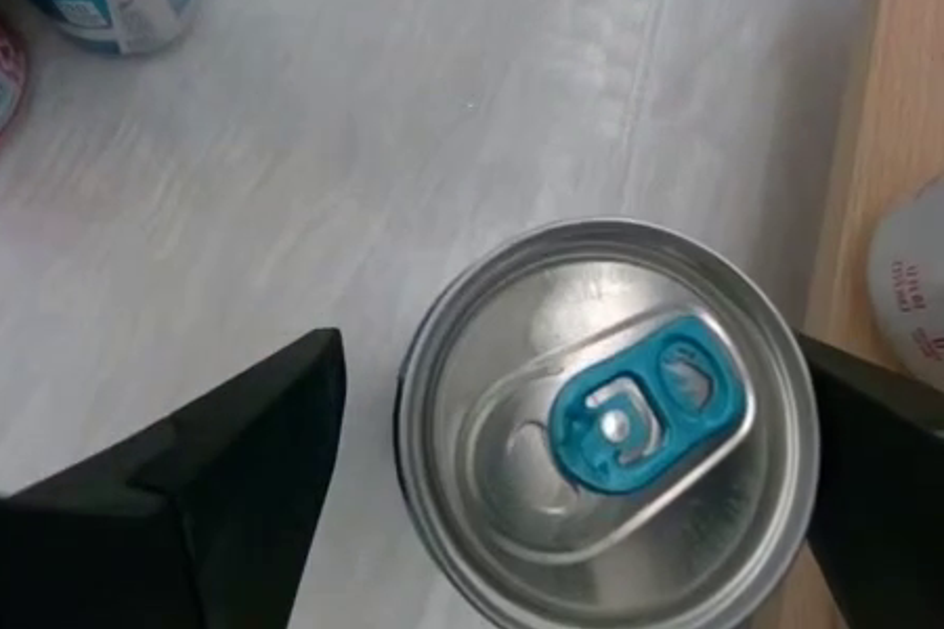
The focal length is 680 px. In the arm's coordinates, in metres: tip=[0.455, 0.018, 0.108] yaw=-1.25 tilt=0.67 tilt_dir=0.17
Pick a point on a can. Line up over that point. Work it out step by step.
Can: at (607, 426)
Where the gripper would land: (539, 367)
Error right in the image ≈ 0.004 m
Error up in the image ≈ -0.011 m
Image right, in the arm's axes = (cos(yaw), sin(yaw)) = (cos(-1.25), sin(-1.25)) = (0.315, -0.949)
Image up, in the arm's axes = (-sin(yaw), cos(yaw)) = (0.949, 0.315)
Move = error right × image right + error up × image up = 0.004 × (0.315, -0.949) + (-0.011) × (0.949, 0.315) = (-0.009, -0.007) m
Target = tip + move = (0.455, 0.018) + (-0.009, -0.007) = (0.446, 0.011) m
Length of the move = √((-0.009)² + (-0.007)²) = 0.011 m
Lined up to begin with (within 0.02 m)? 0.011 < 0.02, so yes
